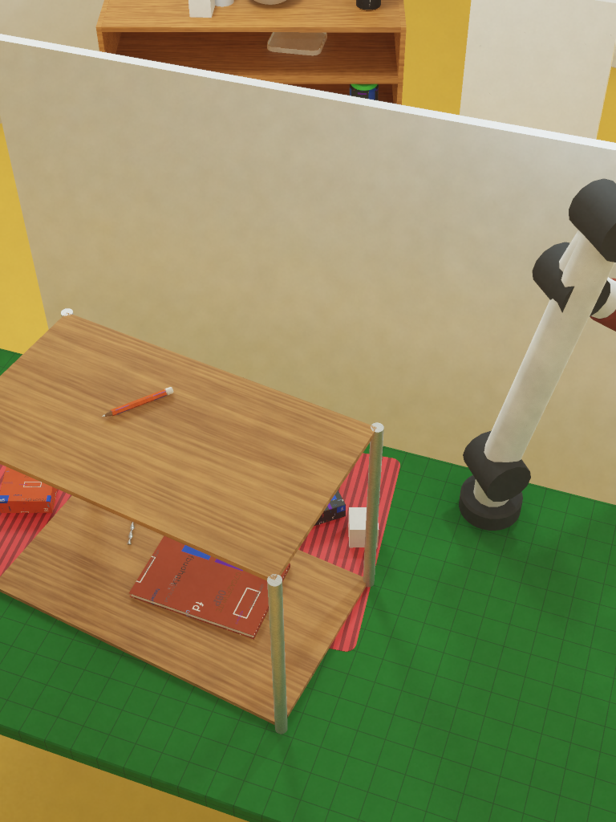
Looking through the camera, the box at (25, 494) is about 5.5 feet away.
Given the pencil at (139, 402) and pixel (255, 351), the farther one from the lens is pixel (255, 351).
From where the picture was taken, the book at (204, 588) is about 5.1 feet away.
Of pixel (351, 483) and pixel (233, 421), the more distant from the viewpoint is pixel (351, 483).
